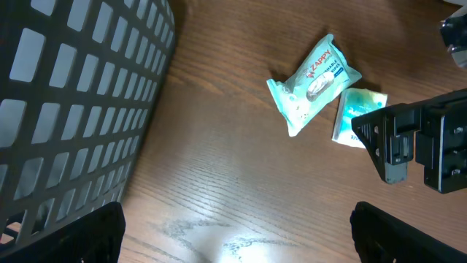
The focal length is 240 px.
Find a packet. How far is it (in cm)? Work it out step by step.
Location: (323, 77)
Edge pixels: (278, 110), (345, 59)
Size in pixels = sqrt((345 - 278)^2 + (110 - 59)^2) = 84 px
Actual size: about 10.6 cm
Distance = focal length * actual size / size in pixels = 240 * 10.6 / 84 = 30.3 cm
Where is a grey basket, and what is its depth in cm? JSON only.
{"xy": [86, 48], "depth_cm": 15.7}
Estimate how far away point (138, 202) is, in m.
0.362
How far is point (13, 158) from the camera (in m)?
0.128
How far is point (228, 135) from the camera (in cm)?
34.8
